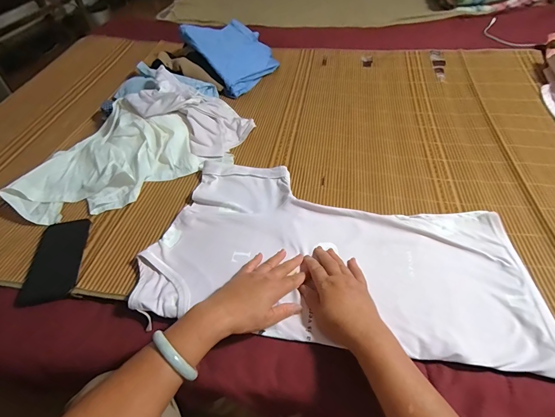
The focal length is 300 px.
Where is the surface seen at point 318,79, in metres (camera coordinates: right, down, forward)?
(0.129, -0.410, 0.960)

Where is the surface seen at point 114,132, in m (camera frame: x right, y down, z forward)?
(-0.362, -0.169, 0.674)

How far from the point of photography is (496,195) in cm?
61.4

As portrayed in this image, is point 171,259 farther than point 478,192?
No

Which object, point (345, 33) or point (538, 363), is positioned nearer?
point (538, 363)

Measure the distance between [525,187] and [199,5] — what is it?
1.492m

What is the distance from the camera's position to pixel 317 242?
1.765 ft

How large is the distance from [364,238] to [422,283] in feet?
0.384

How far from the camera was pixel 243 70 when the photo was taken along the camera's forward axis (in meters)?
0.904

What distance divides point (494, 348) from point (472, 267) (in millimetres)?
131

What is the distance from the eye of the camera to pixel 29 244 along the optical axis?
21.69 inches

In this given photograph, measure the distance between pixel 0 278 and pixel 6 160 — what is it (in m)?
0.339

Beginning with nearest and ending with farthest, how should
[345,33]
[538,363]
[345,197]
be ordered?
[538,363]
[345,197]
[345,33]

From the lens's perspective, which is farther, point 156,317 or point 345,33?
point 345,33

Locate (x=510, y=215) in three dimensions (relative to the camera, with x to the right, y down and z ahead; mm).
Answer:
(445, 12, 579)

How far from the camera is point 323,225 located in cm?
55.9

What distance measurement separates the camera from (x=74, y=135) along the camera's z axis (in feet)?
2.437

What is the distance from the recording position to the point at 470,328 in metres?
0.432

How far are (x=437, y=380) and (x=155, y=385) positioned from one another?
35.5 centimetres

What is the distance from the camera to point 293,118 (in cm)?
81.6

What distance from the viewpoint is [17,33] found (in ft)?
5.684

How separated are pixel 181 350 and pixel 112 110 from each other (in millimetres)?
621

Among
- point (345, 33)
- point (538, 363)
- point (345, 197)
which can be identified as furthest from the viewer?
point (345, 33)
